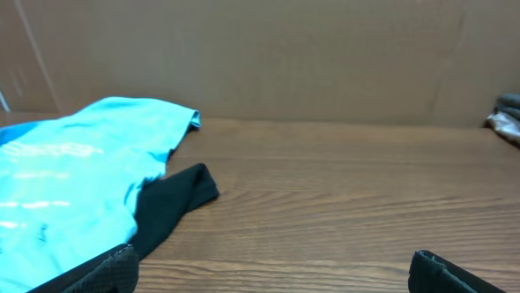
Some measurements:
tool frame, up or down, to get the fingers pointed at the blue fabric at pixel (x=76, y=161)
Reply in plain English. In the gripper's frame, pointing straight at the blue fabric at pixel (x=76, y=161) requires the gripper to move down.
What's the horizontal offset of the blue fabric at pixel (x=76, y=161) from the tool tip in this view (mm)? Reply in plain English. The sideways correction needed to align the end effector with the blue fabric at pixel (x=76, y=161) is 281 millimetres to the left.
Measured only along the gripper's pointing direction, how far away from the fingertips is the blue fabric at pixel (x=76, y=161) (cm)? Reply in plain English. The approach-axis offset between the TCP and the blue fabric at pixel (x=76, y=161) is 28.6 centimetres.
